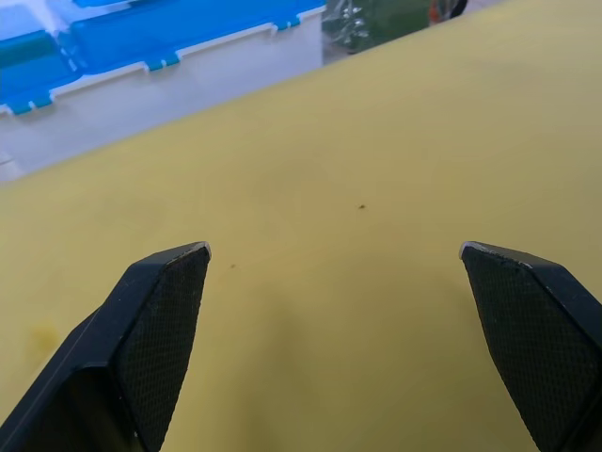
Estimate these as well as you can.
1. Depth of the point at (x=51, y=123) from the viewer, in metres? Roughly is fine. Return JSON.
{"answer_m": 0.29}
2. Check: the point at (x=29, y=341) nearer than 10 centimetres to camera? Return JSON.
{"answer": false}
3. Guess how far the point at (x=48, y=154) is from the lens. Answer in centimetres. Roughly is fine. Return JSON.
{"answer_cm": 30}
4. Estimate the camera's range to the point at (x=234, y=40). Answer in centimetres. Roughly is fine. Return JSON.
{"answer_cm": 34}
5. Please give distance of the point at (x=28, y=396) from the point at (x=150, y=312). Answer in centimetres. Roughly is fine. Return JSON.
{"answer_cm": 2}
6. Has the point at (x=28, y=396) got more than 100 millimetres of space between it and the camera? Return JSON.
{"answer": false}
